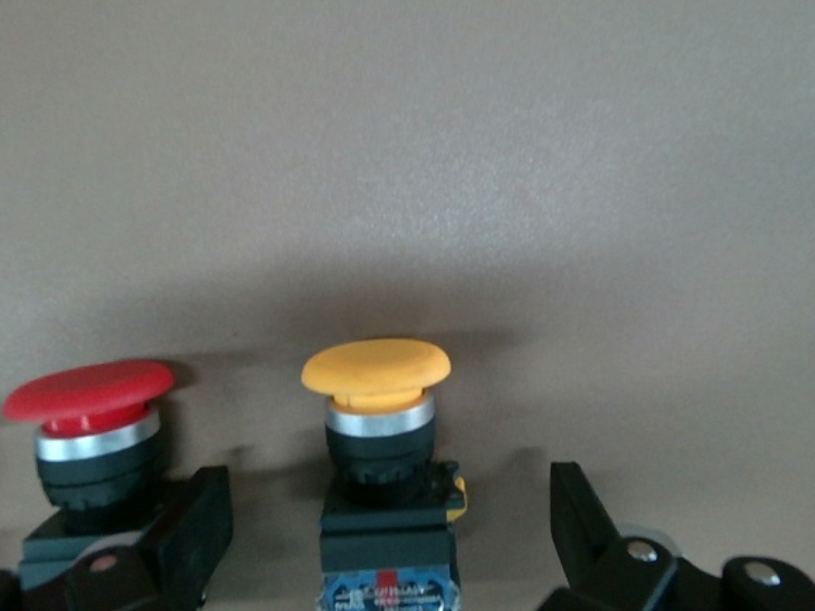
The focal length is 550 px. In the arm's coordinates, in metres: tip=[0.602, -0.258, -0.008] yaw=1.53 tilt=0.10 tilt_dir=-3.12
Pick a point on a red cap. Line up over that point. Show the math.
Red cap: at (90, 395)
Spot straight below the gripper: (390, 473)
Error right in the image ≈ -0.075 m
Error up in the image ≈ 0.030 m
Image right, in the arm's axes = (cos(yaw), sin(yaw)) = (cos(1.53), sin(1.53)) = (0.041, 0.999)
Image up, in the arm's axes = (-sin(yaw), cos(yaw)) = (-0.999, 0.041)
Move = error right · image right + error up · image up = -0.075 · (0.041, 0.999) + 0.030 · (-0.999, 0.041) = (-0.033, -0.074) m
Target = tip + move = (0.602, -0.258) + (-0.033, -0.074) = (0.569, -0.332) m
Length of the move = √((-0.033)² + (-0.074)²) = 0.081 m
Already lined up (within 0.02 m)? 0.081 ≥ 0.02, so no
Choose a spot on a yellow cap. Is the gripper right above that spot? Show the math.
Yellow cap: at (377, 372)
Spot straight below the gripper: (390, 473)
Error right in the image ≈ -0.001 m
Error up in the image ≈ 0.035 m
Image right, in the arm's axes = (cos(yaw), sin(yaw)) = (cos(1.53), sin(1.53)) = (0.041, 0.999)
Image up, in the arm's axes = (-sin(yaw), cos(yaw)) = (-0.999, 0.041)
Move = error right · image right + error up · image up = -0.001 · (0.041, 0.999) + 0.035 · (-0.999, 0.041) = (-0.035, 0.000) m
Target = tip + move = (0.602, -0.258) + (-0.035, 0.000) = (0.567, -0.258) m
Length of the move = √((-0.035)² + 0.000²) = 0.035 m
Lined up (within 0.02 m)? 0.035 ≥ 0.02, so no
